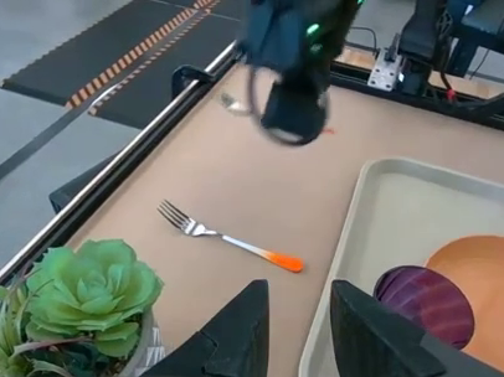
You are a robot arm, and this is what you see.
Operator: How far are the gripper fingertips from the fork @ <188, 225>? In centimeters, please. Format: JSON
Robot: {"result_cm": 44.9}
